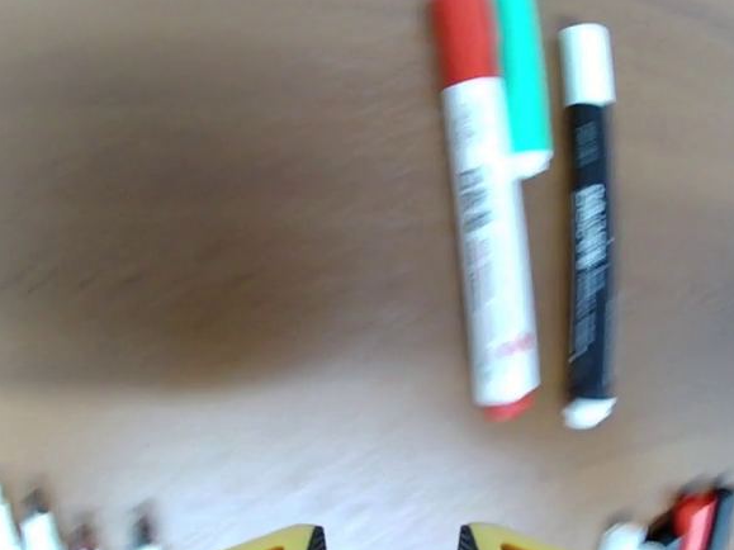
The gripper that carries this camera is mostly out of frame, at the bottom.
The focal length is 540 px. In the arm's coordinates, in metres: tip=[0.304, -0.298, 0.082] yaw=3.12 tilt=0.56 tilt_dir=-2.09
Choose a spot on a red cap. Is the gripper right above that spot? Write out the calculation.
Red cap: at (465, 32)
Going straight down, the gripper lands at: (335, 434)
Error right in the image ~ 0.037 m
Error up in the image ~ 0.127 m
Image right, in the arm's axes = (cos(yaw), sin(yaw)) = (cos(3.12), sin(3.12)) = (-1.000, 0.022)
Image up, in the arm's axes = (-sin(yaw), cos(yaw)) = (-0.022, -1.000)
Move = error right * image right + error up * image up = 0.037 * (-1.000, 0.022) + 0.127 * (-0.022, -1.000) = (-0.040, -0.126) m
Target = tip + move = (0.304, -0.298) + (-0.040, -0.126) = (0.264, -0.424) m
Distance to move = sqrt((-0.040)**2 + (-0.126)**2) = 0.132 m
Lined up (within 0.02 m)? 0.132 >= 0.02, so no
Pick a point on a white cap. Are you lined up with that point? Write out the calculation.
White cap: at (588, 65)
Going straight down, the gripper lands at: (335, 434)
Error right in the image ~ 0.086 m
Error up in the image ~ 0.125 m
Image right, in the arm's axes = (cos(yaw), sin(yaw)) = (cos(3.12), sin(3.12)) = (-1.000, 0.022)
Image up, in the arm's axes = (-sin(yaw), cos(yaw)) = (-0.022, -1.000)
Move = error right * image right + error up * image up = 0.086 * (-1.000, 0.022) + 0.125 * (-0.022, -1.000) = (-0.089, -0.123) m
Target = tip + move = (0.304, -0.298) + (-0.089, -0.123) = (0.215, -0.421) m
Distance to move = sqrt((-0.089)**2 + (-0.123)**2) = 0.152 m
Lined up (within 0.02 m)? 0.152 >= 0.02, so no
